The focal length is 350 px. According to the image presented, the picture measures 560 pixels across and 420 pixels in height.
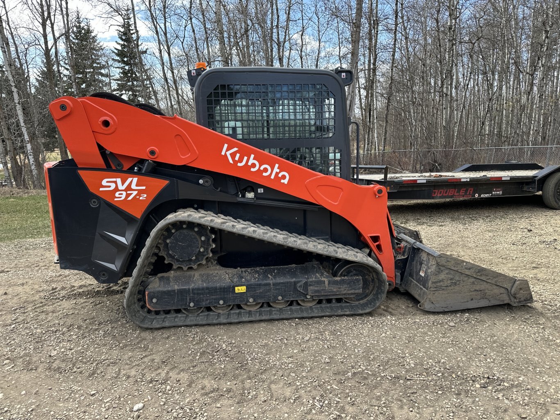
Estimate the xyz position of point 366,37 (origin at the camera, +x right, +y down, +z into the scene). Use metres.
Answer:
(4.55, -9.12, 18.38)

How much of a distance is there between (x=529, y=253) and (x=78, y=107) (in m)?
6.30

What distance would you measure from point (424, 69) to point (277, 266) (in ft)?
61.7

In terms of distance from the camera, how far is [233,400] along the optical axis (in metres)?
2.38

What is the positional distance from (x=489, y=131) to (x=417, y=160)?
9474 mm

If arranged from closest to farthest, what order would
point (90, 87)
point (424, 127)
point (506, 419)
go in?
point (506, 419) < point (424, 127) < point (90, 87)

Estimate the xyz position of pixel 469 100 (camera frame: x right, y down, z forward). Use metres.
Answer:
(13.72, -7.94, 25.30)

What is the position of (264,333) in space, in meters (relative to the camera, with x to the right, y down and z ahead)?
(-0.14, 1.12, 3.17)

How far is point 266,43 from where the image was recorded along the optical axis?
16.5 metres

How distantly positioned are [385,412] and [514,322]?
74.1 inches

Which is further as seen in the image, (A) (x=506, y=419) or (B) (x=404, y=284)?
(B) (x=404, y=284)

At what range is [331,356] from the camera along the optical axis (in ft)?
9.21

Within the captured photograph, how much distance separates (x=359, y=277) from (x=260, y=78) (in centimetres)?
214

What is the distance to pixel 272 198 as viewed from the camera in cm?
338

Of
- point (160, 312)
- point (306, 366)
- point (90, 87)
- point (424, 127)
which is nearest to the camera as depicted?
point (306, 366)

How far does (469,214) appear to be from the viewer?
8.38 m

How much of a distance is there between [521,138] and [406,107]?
6.62 metres

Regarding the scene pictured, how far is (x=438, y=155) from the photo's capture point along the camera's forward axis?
14.2 metres

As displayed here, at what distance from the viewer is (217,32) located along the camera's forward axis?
41.0ft

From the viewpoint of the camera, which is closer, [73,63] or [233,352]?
[233,352]

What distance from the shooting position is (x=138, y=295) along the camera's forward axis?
3.23 m

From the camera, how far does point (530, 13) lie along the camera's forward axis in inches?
797

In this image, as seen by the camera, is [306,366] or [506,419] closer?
[506,419]
